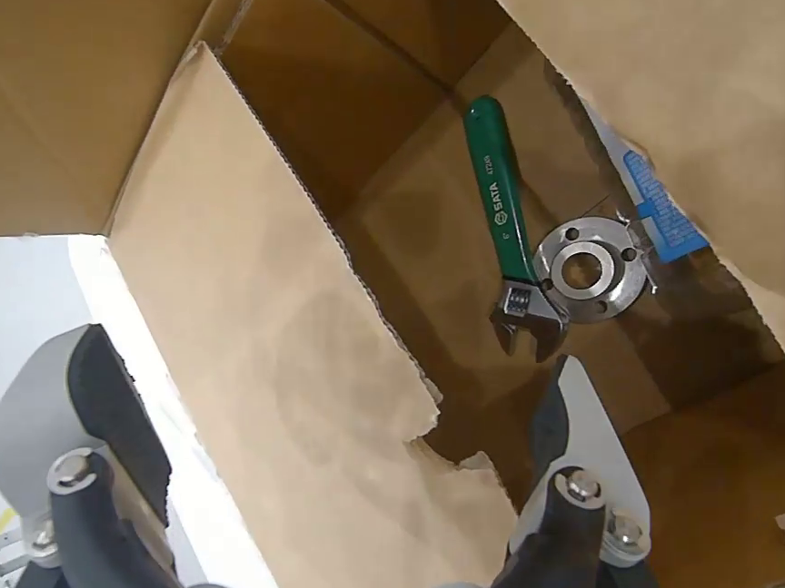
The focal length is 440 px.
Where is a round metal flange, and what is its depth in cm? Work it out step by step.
Pixel: (602, 239)
Opposite edges: (567, 222), (614, 316)
Size in pixels = √((614 - 567)² + (316 - 222)²) = 105 px
Real size ≈ 5.6 cm
Distance from the camera = focal length · real size / size in pixels = 440 · 5.6 / 105 = 23.5 cm
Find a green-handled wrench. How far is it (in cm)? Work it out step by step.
Pixel: (521, 305)
Opposite edges: (465, 113), (542, 360)
Size in pixels = √((542 - 465)² + (360 - 113)²) = 259 px
Real size ≈ 15.4 cm
Distance from the camera = focal length · real size / size in pixels = 440 · 15.4 / 259 = 26.2 cm
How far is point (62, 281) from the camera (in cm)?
193.8
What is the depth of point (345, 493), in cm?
14.4
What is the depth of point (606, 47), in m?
0.118
